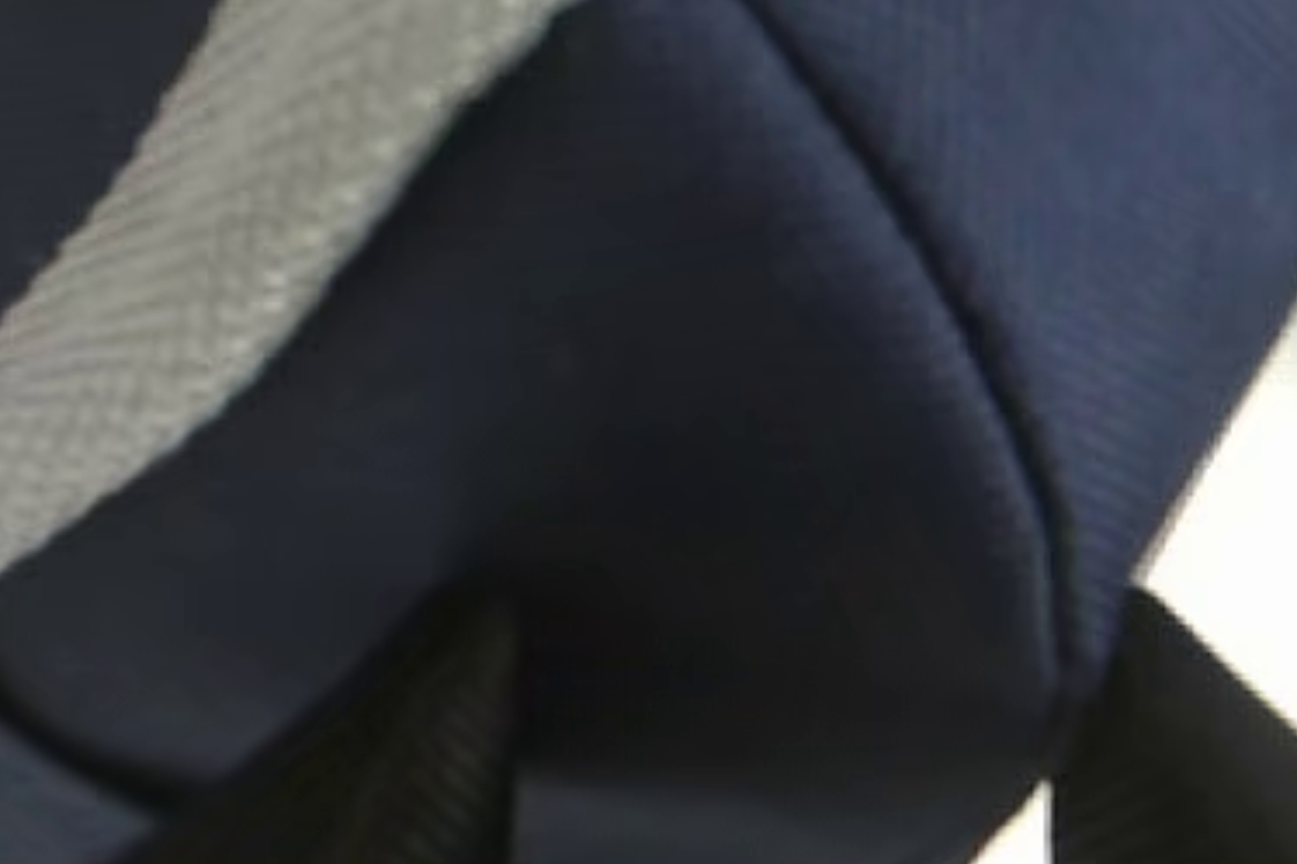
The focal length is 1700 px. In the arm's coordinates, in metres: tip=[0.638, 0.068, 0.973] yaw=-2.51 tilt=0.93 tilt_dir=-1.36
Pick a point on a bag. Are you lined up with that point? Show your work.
Bag: at (868, 220)
Going straight down, the gripper lands at: (795, 750)
Error right in the picture ~ -0.015 m (measured parallel to the ground, though from here the point appears right of the landing spot)
Error up in the picture ~ 0.021 m
Picture right, in the arm's axes = (cos(yaw), sin(yaw)) = (cos(-2.51), sin(-2.51)) = (-0.807, -0.590)
Picture up, in the arm's axes = (-sin(yaw), cos(yaw)) = (0.590, -0.807)
Move = error right * picture right + error up * picture up = -0.015 * (-0.807, -0.590) + 0.021 * (0.590, -0.807) = (0.024, -0.008) m
Goal = tip + move = (0.638, 0.068) + (0.024, -0.008) = (0.662, 0.060) m
Length of the move = sqrt(0.024**2 + (-0.008)**2) = 0.025 m
Lined up (within 0.02 m)? 0.025 >= 0.02, so no
